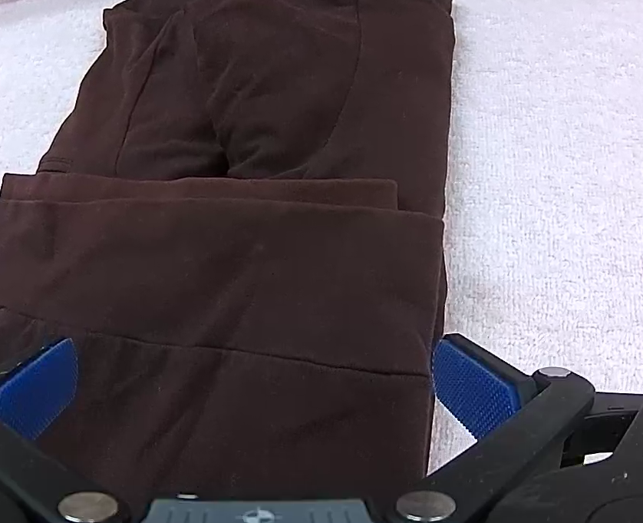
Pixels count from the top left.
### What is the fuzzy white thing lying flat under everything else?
A towel-like cloth

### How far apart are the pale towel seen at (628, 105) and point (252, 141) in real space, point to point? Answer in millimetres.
162

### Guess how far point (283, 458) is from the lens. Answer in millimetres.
154

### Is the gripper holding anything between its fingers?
No, its fingers are open around folded fabric.

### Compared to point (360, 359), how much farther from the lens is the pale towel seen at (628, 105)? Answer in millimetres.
48

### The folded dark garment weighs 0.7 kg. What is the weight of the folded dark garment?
0.7 kg

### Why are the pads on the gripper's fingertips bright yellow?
They aren't yellow; they're blue.

